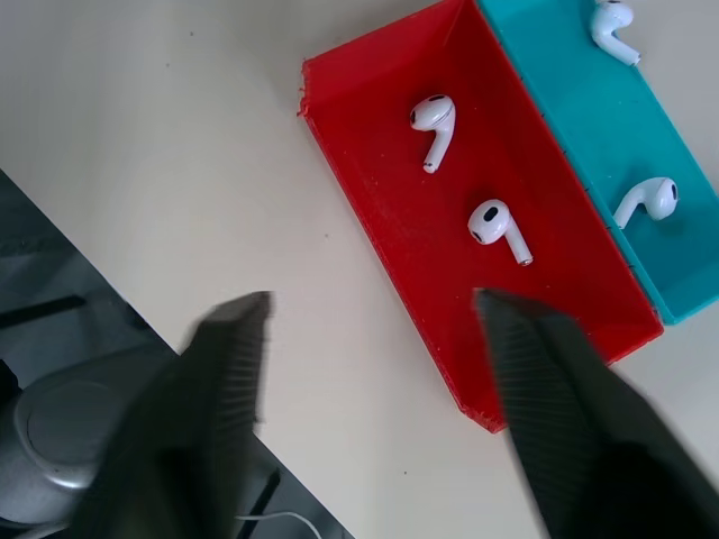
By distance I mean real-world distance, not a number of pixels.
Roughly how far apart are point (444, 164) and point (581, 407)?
183 mm

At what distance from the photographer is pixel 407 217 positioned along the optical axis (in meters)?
0.225

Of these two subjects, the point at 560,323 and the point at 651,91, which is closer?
the point at 560,323

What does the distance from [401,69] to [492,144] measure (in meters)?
0.062

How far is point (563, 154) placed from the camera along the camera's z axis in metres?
0.199

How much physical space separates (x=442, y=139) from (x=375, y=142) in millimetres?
33

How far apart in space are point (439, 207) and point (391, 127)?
0.048m

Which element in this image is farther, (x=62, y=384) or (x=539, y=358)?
(x=62, y=384)

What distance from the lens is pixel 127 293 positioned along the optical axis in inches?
8.42

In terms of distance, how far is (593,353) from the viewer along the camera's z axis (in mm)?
71

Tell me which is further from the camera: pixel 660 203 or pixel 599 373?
pixel 660 203

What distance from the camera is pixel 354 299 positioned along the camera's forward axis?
0.743 feet

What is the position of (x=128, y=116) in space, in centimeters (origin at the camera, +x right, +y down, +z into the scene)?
(-11.3, -7.7, 22.4)

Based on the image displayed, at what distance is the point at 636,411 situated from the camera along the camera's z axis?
63 mm

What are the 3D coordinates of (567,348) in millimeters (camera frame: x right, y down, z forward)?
(35, 13, 71)

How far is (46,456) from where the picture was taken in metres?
0.270

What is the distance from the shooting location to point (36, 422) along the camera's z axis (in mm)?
280

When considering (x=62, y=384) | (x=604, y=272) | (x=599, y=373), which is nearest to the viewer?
(x=599, y=373)

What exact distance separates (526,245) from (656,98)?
0.126 m

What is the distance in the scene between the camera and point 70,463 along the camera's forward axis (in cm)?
27.4

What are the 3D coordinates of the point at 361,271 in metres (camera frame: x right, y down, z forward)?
(0.005, 0.002, 0.228)

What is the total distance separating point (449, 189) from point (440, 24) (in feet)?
0.259

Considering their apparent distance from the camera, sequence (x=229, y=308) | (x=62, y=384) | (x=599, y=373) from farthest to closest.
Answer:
1. (x=62, y=384)
2. (x=229, y=308)
3. (x=599, y=373)
